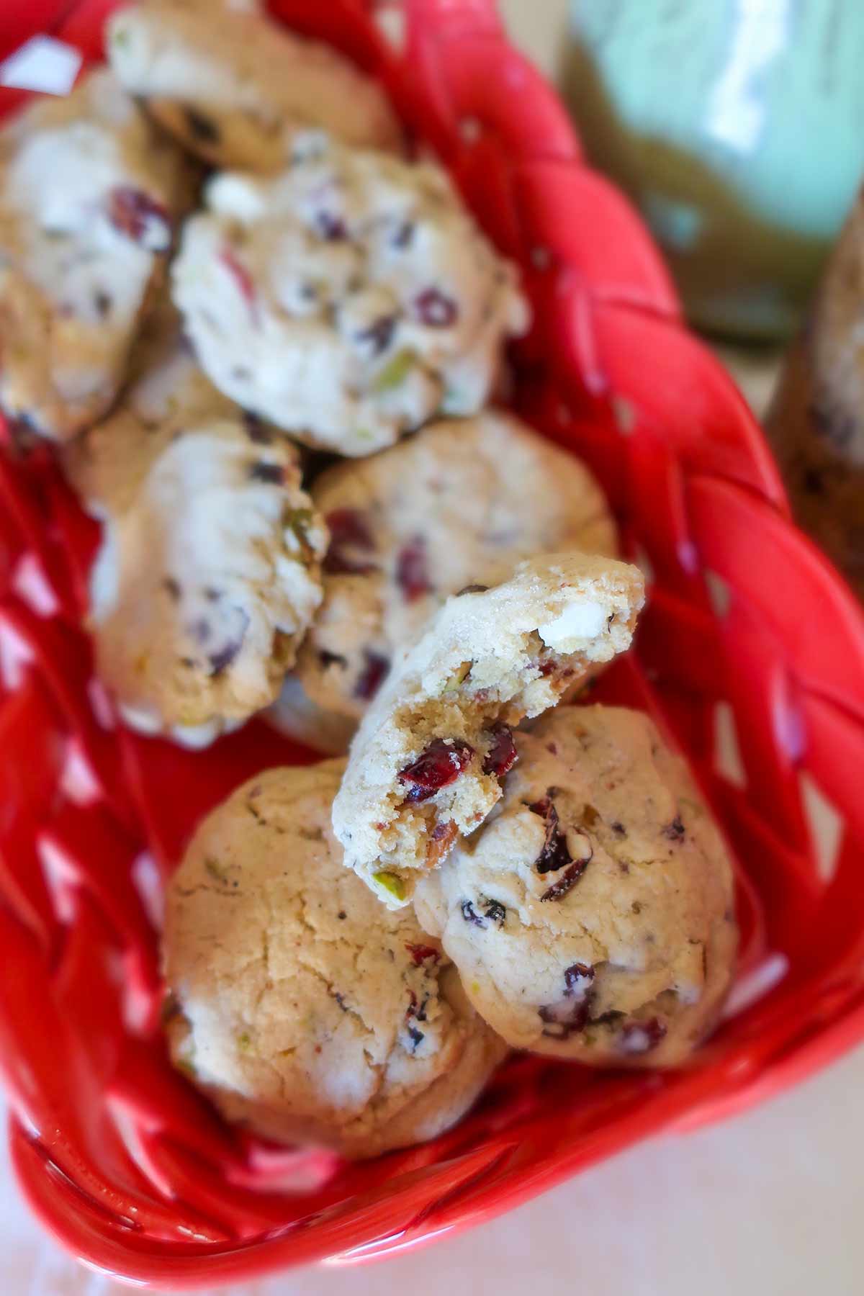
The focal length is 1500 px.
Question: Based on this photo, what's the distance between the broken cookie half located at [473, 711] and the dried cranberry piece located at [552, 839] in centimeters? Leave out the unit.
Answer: 2.4

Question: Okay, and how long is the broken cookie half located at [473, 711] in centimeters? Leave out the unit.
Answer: 5.5

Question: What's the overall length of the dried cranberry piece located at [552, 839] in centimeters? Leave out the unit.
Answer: 1.5

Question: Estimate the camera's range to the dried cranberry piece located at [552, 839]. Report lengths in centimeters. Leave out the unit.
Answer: 22.1

